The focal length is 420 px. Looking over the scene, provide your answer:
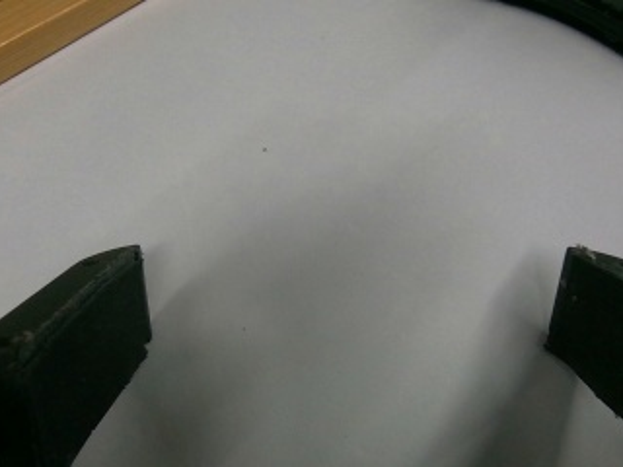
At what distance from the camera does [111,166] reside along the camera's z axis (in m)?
0.142

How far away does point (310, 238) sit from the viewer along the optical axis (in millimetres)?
132

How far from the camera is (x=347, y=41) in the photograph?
0.168 meters

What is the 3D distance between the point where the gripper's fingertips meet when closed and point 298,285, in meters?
0.020

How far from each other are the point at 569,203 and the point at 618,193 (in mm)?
17

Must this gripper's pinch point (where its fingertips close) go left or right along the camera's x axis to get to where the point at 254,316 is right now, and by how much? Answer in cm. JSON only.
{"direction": "left", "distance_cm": 2.5}

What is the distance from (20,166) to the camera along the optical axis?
145 mm

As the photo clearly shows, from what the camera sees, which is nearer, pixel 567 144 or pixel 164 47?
pixel 567 144

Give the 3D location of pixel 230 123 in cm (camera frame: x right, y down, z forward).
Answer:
(-2.9, -3.9, 15.0)

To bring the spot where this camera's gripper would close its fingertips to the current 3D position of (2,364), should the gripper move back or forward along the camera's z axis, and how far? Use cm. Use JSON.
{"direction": "back", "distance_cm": 5.8}

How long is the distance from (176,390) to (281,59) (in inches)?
4.97

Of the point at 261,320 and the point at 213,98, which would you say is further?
the point at 213,98

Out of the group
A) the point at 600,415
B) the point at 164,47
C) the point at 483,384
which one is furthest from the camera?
the point at 164,47

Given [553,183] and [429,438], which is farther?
[553,183]

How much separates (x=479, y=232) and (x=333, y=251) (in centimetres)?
4.3

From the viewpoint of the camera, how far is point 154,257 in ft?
0.388

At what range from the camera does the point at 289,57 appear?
166 millimetres

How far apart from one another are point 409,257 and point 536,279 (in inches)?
1.37

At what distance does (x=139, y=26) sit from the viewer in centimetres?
17.8

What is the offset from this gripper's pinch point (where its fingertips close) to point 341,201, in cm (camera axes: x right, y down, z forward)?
(0.0, -1.8, 2.4)

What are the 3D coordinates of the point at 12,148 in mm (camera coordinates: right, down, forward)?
(-107, -30, 150)

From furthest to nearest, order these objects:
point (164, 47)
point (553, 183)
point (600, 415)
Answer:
1. point (164, 47)
2. point (553, 183)
3. point (600, 415)

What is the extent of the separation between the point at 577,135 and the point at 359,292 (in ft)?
0.315

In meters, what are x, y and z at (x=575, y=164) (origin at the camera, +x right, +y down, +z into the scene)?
(0.088, -0.023, 0.140)

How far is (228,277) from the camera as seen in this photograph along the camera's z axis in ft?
0.397

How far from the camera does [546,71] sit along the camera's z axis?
158mm

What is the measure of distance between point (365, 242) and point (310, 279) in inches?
0.81
